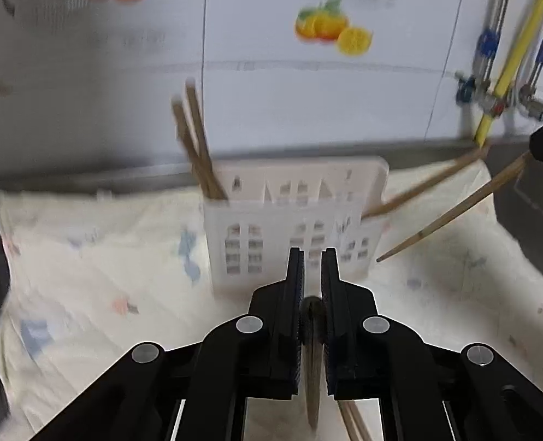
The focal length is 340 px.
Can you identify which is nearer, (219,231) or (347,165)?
(219,231)

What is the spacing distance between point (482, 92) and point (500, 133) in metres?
0.180

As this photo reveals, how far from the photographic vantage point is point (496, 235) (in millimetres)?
474

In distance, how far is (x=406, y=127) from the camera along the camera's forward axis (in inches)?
17.90

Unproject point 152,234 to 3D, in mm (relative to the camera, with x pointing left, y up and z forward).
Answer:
(146, -20, 395)

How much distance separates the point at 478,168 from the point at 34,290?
2.293ft

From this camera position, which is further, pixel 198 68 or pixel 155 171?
pixel 155 171

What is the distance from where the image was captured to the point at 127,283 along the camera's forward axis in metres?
0.382

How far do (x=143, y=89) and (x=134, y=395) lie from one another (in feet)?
1.121

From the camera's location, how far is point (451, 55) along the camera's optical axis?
385mm

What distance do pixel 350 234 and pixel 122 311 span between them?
0.270 m

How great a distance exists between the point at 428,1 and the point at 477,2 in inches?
3.69

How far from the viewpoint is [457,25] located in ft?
1.158

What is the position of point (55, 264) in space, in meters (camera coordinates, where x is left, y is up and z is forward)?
(0.274, -0.065, 0.363)

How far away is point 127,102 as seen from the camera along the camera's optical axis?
33.6 cm

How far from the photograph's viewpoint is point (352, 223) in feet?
1.085

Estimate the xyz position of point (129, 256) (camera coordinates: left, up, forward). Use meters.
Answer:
(0.179, -0.049, 0.396)

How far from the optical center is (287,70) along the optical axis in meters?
0.357

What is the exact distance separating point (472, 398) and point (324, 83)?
1.258 feet

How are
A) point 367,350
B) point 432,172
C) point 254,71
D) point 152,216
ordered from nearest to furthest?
point 367,350 < point 254,71 < point 152,216 < point 432,172

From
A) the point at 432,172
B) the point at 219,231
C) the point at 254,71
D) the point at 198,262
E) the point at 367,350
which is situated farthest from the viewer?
the point at 432,172

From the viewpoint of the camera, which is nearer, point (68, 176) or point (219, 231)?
point (219, 231)

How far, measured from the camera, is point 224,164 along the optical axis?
33.6 cm
